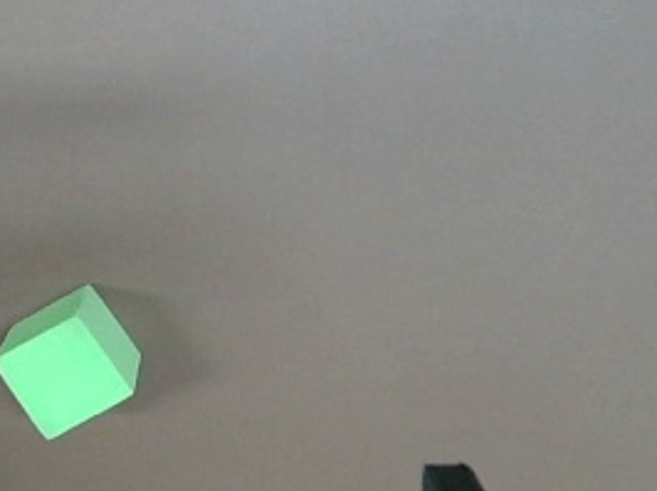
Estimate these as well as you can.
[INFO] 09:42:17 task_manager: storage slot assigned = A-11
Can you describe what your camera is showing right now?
I see a light green cube at the left on a plain grey-brown surface, with a small dark object poking in at the bottom edge that is probably part of my gripper.

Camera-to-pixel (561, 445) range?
about 665 mm

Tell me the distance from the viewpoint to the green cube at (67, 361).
about 551 mm

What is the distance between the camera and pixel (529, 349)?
about 643 mm

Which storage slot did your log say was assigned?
Slot A-11.

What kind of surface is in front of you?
It's a plain, smooth-looking grey-brown surface.

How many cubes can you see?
Just one.

